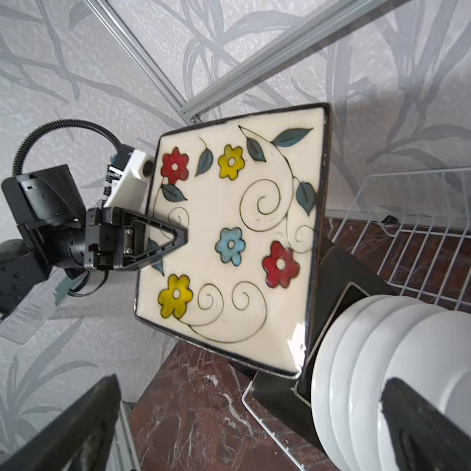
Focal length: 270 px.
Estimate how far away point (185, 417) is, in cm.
60.6
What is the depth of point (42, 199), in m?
0.308
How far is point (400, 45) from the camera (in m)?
0.354
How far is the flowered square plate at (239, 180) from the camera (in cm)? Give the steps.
Real span: about 21.7 cm
Edge pixels: (218, 352), (246, 115)
Apparent span = sqrt((246 - 218)^2 + (352 - 115)^2) = 239 px
Depth = focal length * real span / apparent span = 270 * 21.7 / 239 = 24.5 cm
